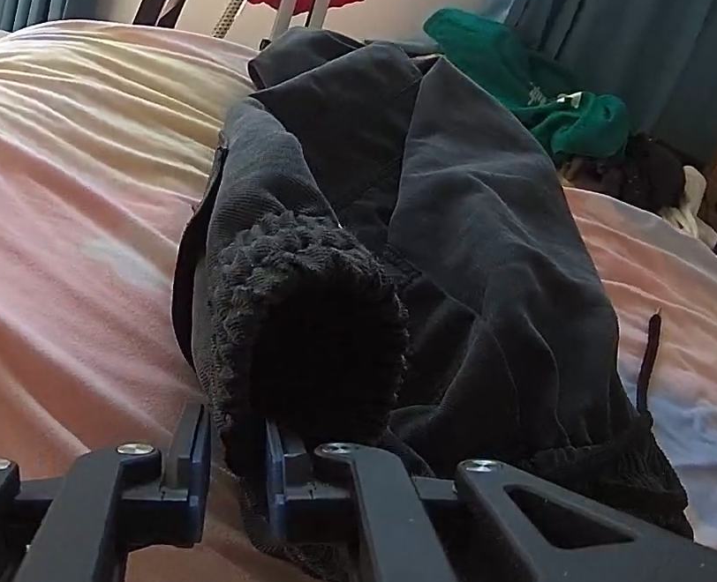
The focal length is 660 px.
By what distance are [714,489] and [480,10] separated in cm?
168.5

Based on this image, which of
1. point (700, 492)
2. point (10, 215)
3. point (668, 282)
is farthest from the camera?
point (668, 282)

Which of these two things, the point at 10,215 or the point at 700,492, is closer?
the point at 10,215

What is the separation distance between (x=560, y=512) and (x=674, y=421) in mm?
466

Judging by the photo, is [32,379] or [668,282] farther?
[668,282]

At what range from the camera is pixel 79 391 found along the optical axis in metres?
0.253

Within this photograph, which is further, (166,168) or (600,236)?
(600,236)

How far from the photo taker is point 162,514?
0.309ft

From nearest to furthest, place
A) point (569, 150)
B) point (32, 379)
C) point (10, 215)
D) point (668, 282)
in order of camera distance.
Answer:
1. point (32, 379)
2. point (10, 215)
3. point (668, 282)
4. point (569, 150)

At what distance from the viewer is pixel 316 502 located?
0.323 feet

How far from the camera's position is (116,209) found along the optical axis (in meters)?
0.374

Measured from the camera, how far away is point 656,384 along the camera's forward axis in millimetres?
540

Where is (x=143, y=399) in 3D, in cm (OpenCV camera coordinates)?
(-9.0, 4.7, 26.7)

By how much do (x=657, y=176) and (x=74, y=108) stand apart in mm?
1448

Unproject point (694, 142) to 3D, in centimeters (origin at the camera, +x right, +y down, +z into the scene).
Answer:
(113.2, -46.7, 194.7)

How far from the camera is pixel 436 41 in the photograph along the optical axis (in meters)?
1.671

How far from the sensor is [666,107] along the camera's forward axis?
1.881 m

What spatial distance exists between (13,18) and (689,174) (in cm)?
193.2

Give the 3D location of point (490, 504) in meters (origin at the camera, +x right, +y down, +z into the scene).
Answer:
(0.019, 0.030, 0.088)

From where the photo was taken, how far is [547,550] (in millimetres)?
75

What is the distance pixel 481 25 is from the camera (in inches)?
63.50

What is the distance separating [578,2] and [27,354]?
1846mm

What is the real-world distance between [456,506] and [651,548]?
0.102ft
